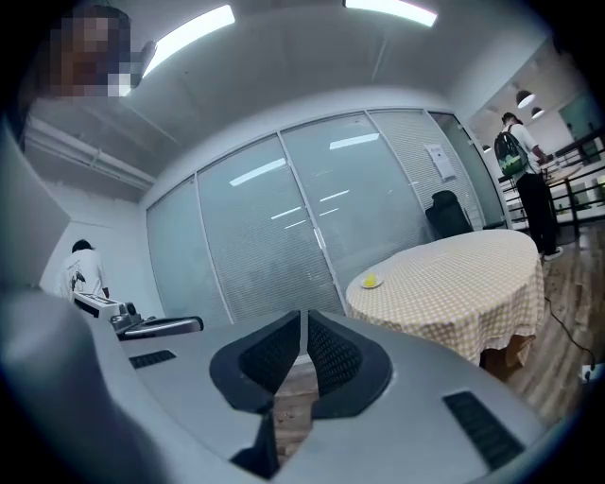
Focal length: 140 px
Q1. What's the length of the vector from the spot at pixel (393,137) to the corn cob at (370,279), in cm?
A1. 161.9 cm

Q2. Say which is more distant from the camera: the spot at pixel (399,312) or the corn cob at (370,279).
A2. The corn cob at (370,279)

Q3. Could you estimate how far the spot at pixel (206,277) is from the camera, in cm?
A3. 128.5 cm

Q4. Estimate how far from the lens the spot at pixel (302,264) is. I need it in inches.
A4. 48.5 in

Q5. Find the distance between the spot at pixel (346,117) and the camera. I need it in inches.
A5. 51.7 in

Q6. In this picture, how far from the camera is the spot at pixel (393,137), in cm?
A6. 124.5 cm

